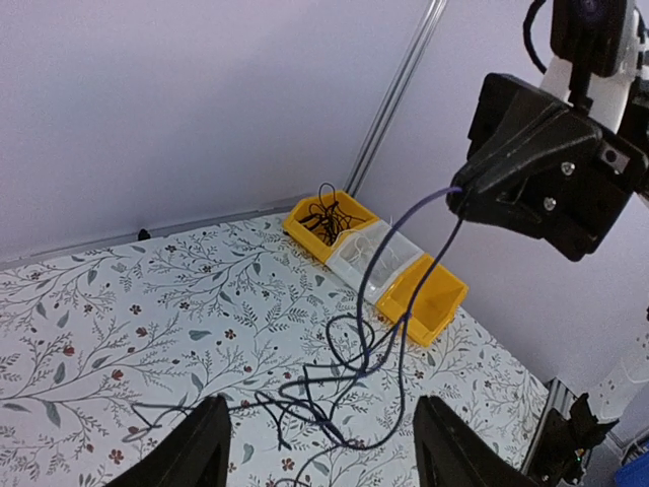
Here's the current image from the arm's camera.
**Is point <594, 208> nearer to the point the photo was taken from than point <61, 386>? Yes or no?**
yes

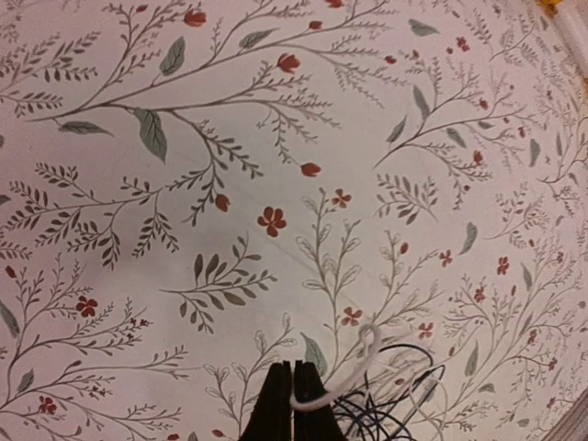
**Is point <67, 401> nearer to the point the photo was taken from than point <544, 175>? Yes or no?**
yes

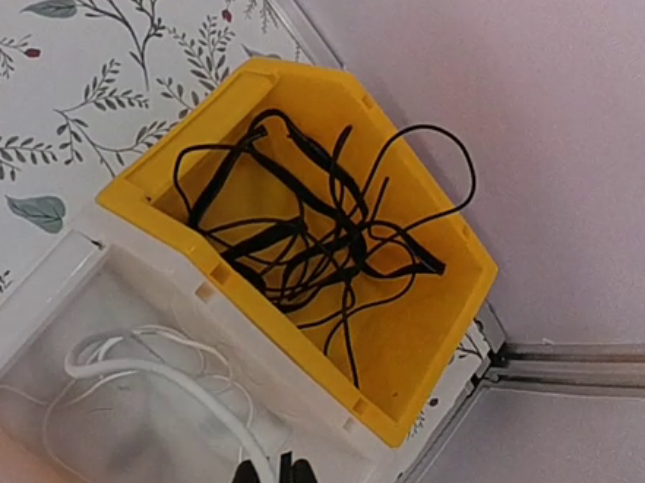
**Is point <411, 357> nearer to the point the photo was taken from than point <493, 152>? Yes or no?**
yes

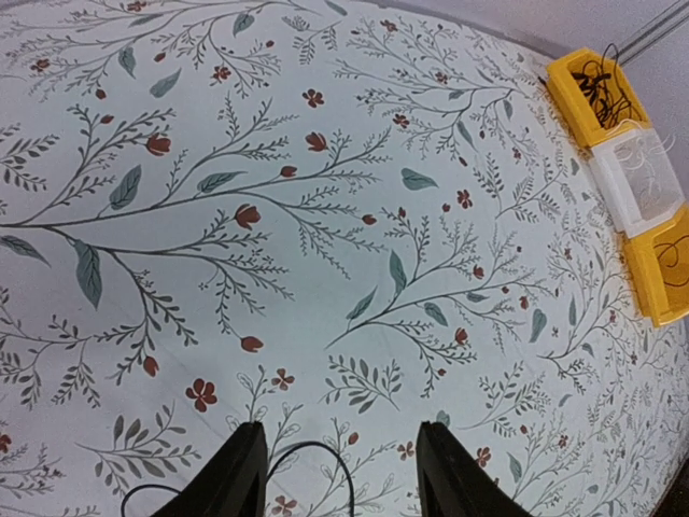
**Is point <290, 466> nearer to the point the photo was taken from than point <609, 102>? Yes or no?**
yes

